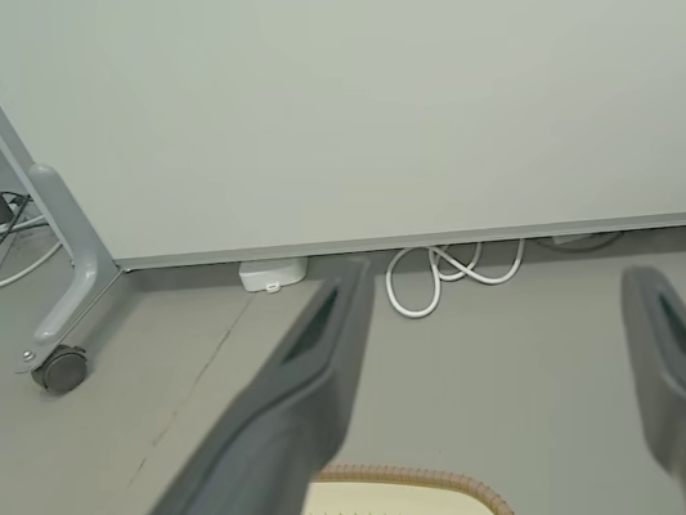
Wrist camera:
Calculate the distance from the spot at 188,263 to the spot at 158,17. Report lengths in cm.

Best guess: 36.5 centimetres.

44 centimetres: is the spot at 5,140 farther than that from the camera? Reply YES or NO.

YES.

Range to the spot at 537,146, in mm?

About 720 millimetres from the camera.

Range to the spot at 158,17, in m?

Looks like 0.758 metres.

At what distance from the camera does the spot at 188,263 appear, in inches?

Maybe 39.2 inches.

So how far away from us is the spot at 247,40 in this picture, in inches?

About 29.3 inches from the camera.

